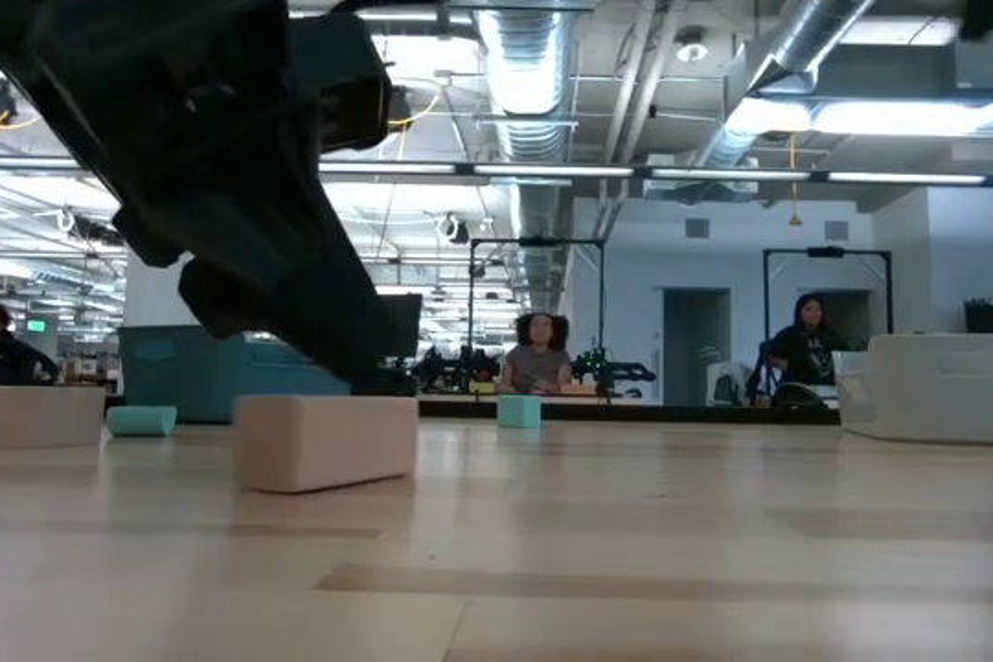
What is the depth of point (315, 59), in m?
0.218
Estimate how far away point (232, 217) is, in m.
0.167
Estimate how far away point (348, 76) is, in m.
0.223
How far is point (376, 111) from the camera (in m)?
0.251
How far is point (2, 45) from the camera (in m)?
0.196
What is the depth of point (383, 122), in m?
0.258
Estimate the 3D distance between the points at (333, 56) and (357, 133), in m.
0.042
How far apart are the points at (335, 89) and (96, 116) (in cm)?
10.6
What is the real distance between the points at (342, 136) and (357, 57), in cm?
4.2
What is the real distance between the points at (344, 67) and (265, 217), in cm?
7.9
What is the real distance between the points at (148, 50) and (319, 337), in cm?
13.0
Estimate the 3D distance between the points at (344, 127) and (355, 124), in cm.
0.5
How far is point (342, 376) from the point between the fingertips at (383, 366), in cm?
3.3
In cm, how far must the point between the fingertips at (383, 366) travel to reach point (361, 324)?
3.7
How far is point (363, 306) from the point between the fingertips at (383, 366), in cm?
3.9
